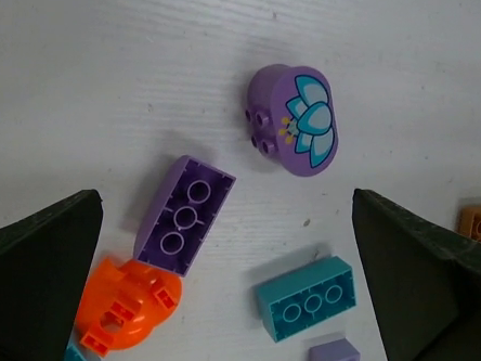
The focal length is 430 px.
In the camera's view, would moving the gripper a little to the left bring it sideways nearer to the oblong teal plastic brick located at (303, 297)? No.
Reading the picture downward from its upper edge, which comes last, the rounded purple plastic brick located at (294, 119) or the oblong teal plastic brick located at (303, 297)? The oblong teal plastic brick.
